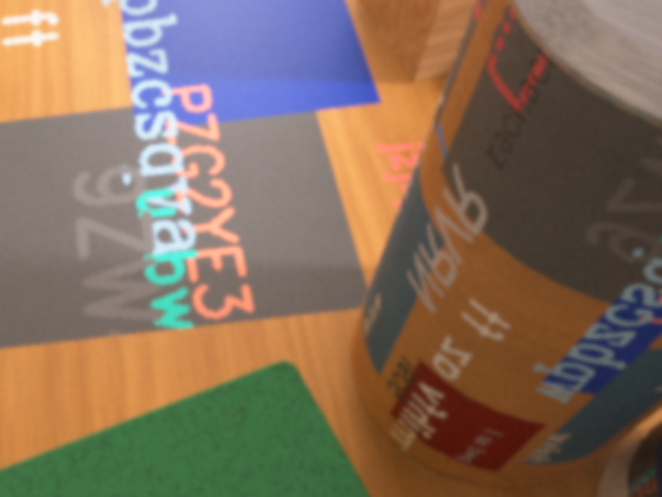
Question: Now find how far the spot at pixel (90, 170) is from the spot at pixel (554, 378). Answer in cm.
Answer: 15.4

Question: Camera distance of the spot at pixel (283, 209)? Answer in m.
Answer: 0.241

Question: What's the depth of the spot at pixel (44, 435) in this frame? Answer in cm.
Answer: 18.7

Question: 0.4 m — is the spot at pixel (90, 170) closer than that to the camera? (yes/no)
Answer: Yes

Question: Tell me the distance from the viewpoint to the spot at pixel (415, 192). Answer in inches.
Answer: 6.2

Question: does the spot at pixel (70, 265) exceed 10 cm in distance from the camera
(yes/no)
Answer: Yes

